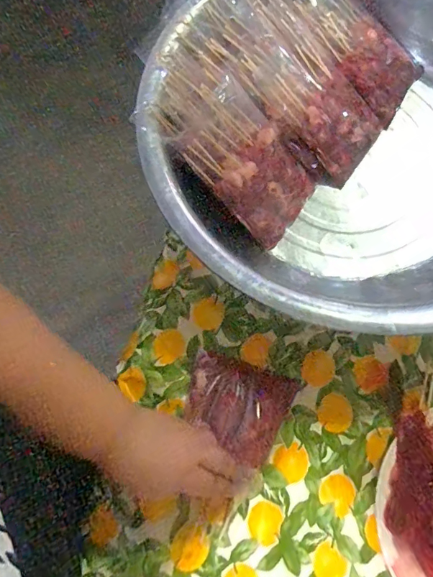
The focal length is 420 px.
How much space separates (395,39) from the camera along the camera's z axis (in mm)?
632

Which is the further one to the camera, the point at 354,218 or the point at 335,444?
the point at 354,218

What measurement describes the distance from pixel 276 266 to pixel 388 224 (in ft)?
0.628

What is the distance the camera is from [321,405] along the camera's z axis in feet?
1.954

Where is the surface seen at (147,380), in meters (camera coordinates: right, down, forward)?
(-0.091, 0.119, 0.611)

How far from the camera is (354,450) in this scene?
57.3 centimetres

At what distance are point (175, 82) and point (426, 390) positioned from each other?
53.5 centimetres

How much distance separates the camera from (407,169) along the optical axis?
65.3 cm

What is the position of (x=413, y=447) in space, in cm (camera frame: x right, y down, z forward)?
(24.6, 19.3, 54.4)

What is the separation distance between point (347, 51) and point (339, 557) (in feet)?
2.282

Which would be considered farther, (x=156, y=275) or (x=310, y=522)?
(x=156, y=275)

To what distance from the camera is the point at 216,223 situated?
1.954 feet

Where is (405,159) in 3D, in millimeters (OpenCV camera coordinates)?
(315, -216, 656)

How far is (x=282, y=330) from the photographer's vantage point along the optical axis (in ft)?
2.047

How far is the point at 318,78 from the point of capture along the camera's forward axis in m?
0.590

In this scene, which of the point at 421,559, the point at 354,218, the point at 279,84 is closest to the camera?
the point at 421,559

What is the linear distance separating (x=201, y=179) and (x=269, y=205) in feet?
0.351

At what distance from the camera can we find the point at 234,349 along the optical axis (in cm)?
61.3

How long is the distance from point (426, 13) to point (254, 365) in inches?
23.52

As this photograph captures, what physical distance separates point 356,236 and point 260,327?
0.208 meters

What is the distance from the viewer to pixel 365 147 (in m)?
0.644

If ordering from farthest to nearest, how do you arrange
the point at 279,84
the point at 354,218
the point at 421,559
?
1. the point at 354,218
2. the point at 279,84
3. the point at 421,559
